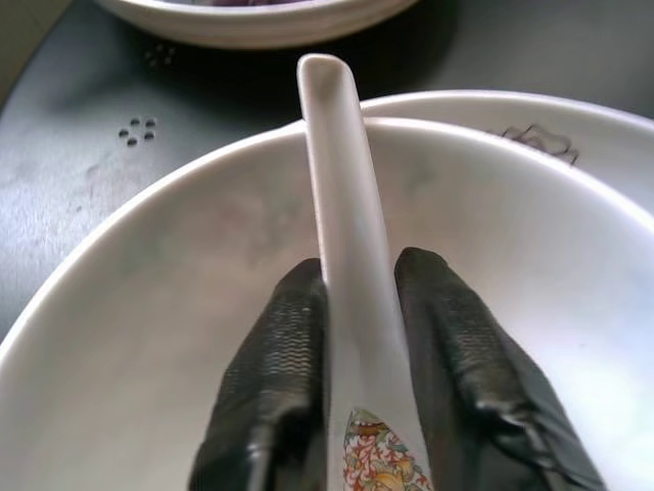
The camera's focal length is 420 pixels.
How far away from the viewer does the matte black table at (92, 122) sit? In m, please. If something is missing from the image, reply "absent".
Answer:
0.177
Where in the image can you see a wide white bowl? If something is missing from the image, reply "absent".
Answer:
(153, 337)
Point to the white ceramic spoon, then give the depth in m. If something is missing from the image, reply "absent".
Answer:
(347, 256), 0.093 metres
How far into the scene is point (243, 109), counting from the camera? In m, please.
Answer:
0.173
